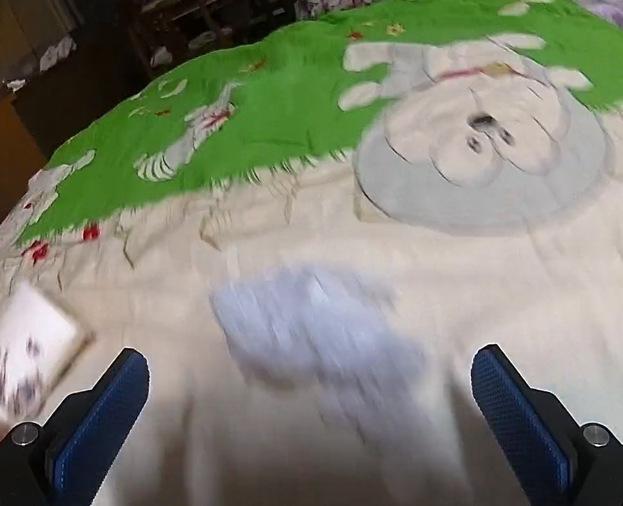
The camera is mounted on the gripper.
The surface at (395,118) vs the surface at (533,347): is the first one nearer the camera?
A: No B: Yes
=> A
ok so the surface at (169,499) and the surface at (320,60), which one is further away from the camera in this shot
A: the surface at (320,60) B: the surface at (169,499)
=> A
Pick the nearer of the surface at (451,228) and the surface at (102,195).
A: the surface at (451,228) B: the surface at (102,195)
=> A
